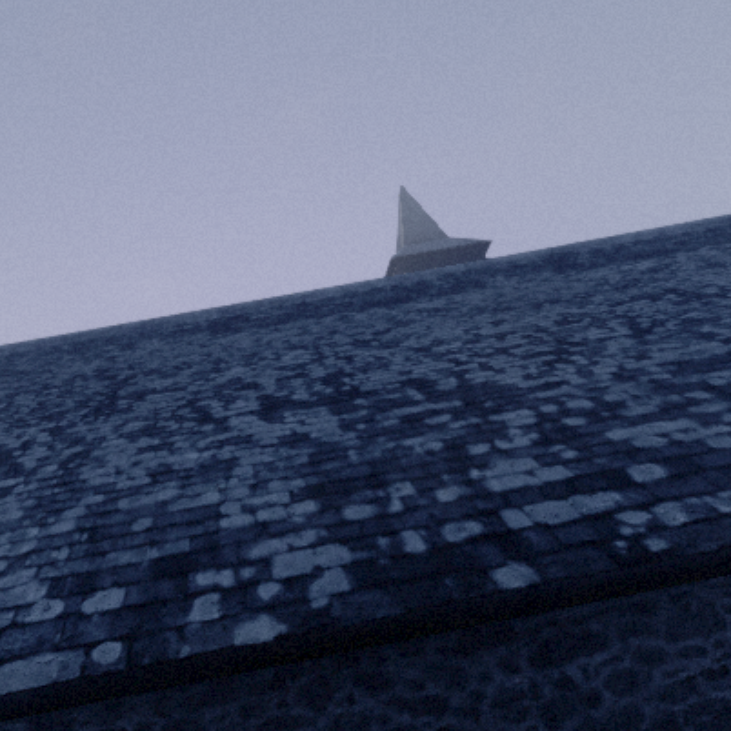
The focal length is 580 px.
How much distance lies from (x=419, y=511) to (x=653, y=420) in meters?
2.91

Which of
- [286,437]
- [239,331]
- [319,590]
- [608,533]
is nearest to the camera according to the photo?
[319,590]

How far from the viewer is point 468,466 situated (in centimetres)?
604

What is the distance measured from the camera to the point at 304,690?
13.6ft

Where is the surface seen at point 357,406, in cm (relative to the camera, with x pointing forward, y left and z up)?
(756, 14, -56)

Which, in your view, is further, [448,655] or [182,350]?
[182,350]

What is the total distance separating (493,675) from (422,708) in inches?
23.3

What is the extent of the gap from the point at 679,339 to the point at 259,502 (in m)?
6.41

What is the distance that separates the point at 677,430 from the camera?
643 centimetres

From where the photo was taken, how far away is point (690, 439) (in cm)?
624

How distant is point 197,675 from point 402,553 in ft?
6.33

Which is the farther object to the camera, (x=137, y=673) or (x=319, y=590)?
(x=319, y=590)

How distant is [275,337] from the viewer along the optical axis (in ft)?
35.0

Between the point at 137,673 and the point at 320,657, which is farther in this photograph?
the point at 320,657

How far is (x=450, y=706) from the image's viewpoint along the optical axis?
13.9 feet

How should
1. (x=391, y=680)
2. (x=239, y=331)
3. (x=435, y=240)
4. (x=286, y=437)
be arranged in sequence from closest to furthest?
(x=391, y=680)
(x=286, y=437)
(x=239, y=331)
(x=435, y=240)

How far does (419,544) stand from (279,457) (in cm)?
210

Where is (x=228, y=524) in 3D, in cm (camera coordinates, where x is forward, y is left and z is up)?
(540, 134, -156)

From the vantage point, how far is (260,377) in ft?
29.0

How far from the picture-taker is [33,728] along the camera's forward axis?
3809 millimetres

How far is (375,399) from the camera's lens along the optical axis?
7737mm

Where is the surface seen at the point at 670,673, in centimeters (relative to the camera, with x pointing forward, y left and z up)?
(453, -226, -234)

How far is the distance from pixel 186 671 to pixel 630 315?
8.59 meters
